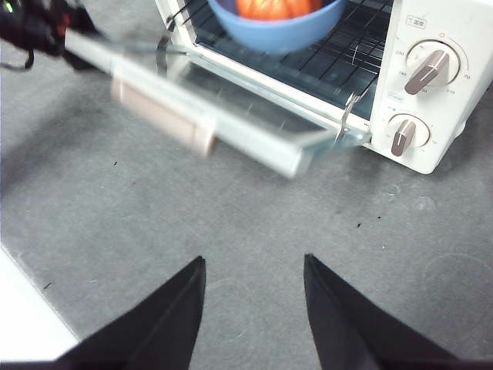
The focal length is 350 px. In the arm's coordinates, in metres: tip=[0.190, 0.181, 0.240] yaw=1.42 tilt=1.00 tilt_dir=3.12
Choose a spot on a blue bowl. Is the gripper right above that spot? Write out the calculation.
Blue bowl: pixel (277, 29)
Where the gripper would land: (301, 363)
Offset right in the picture: about 0.009 m (measured parallel to the ground, though from here the point appears left of the landing spot)
Offset up in the picture: about 0.211 m
Picture right, in the arm's axes = (cos(yaw), sin(yaw)) = (cos(1.42), sin(1.42)) = (0.150, 0.989)
Picture up, in the arm's axes = (-sin(yaw), cos(yaw)) = (-0.989, 0.150)
Move = offset right * picture right + offset up * picture up = 0.009 * (0.150, 0.989) + 0.211 * (-0.989, 0.150) = (-0.207, 0.041) m
Target = tip + move = (0.190, 0.181) + (-0.207, 0.041) = (-0.017, 0.222) m
Length of the move = sqrt((-0.207)^2 + 0.041^2) = 0.211 m
Lined up (within 0.02 m)? 0.211 >= 0.02, so no
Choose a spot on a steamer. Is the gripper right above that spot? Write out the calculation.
Steamer: pixel (454, 116)
Where the gripper would land: (301, 363)
Offset right in the picture: about 0.136 m
Offset up in the picture: about 0.150 m
Picture right, in the arm's axes = (cos(yaw), sin(yaw)) = (cos(1.42), sin(1.42)) = (0.150, 0.989)
Picture up, in the arm's axes = (-sin(yaw), cos(yaw)) = (-0.989, 0.150)
Move = offset right * picture right + offset up * picture up = 0.136 * (0.150, 0.989) + 0.150 * (-0.989, 0.150) = (-0.128, 0.157) m
Target = tip + move = (0.190, 0.181) + (-0.128, 0.157) = (0.062, 0.338) m
Length of the move = sqrt((-0.128)^2 + 0.157^2) = 0.203 m
Lined up (within 0.02 m)? 0.203 >= 0.02, so no
